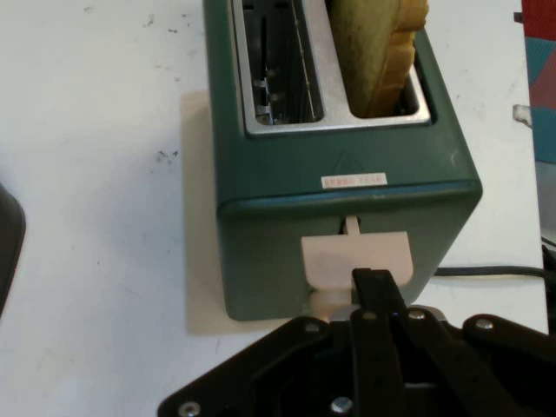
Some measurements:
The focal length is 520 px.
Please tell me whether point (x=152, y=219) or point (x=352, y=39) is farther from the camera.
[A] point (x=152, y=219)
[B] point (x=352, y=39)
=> A
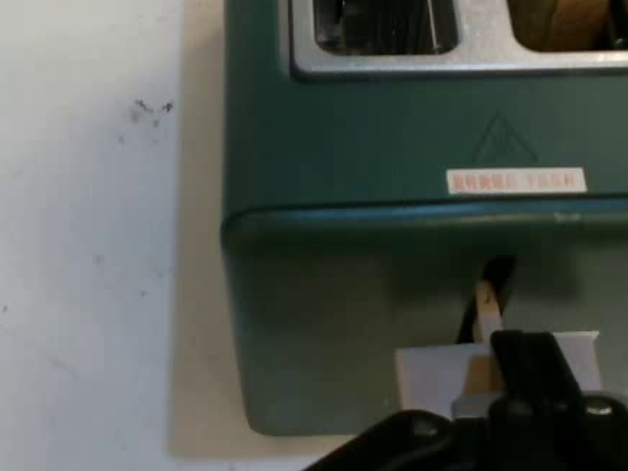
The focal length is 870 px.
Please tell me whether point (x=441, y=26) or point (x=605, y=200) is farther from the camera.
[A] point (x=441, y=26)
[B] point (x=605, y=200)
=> A
